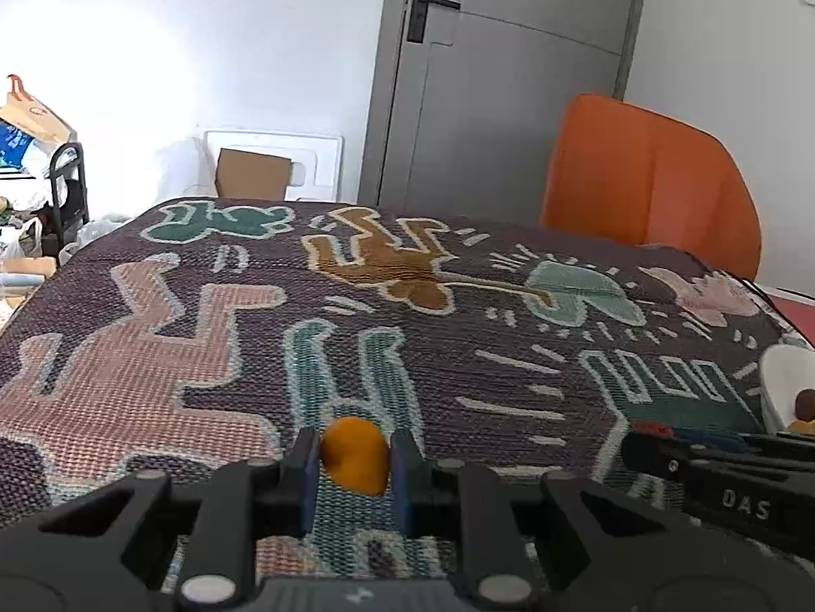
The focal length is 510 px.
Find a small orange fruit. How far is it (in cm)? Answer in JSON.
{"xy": [355, 455], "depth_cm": 13.3}
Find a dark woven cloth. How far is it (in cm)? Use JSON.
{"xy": [432, 329], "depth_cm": 32.0}
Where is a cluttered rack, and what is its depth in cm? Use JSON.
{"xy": [2, 173], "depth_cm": 137.6}
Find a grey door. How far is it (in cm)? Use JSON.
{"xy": [520, 37], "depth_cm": 142.5}
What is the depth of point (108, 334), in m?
0.279
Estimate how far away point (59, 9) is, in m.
1.269
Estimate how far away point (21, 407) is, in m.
0.214
